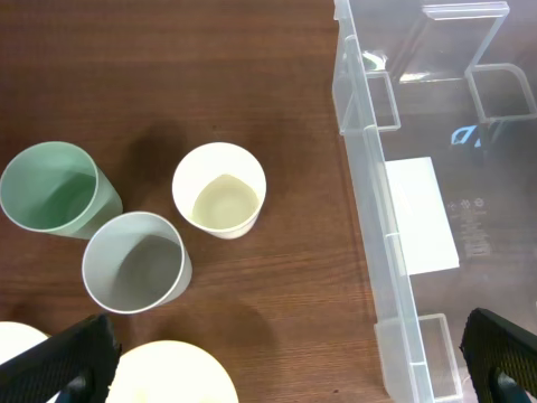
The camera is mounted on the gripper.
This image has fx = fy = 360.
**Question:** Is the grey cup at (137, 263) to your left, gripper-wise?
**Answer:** yes

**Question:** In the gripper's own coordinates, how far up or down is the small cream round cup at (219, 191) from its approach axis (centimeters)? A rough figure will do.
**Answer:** Move 8 cm down.

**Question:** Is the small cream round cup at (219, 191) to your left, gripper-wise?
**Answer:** yes

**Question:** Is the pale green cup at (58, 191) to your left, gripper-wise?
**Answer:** yes

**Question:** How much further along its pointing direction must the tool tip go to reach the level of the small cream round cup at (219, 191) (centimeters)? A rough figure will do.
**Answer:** Still 27 cm.

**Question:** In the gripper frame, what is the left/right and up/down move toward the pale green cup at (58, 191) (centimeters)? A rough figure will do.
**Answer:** Shift 23 cm left and 7 cm down.

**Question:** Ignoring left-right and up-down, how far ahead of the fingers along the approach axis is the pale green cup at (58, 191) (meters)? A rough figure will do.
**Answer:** About 0.24 m.

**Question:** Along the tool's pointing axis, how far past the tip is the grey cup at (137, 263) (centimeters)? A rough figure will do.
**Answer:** Something like 21 cm.

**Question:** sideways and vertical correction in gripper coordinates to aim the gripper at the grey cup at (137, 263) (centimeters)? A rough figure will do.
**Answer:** You'd move 15 cm left and 13 cm down.

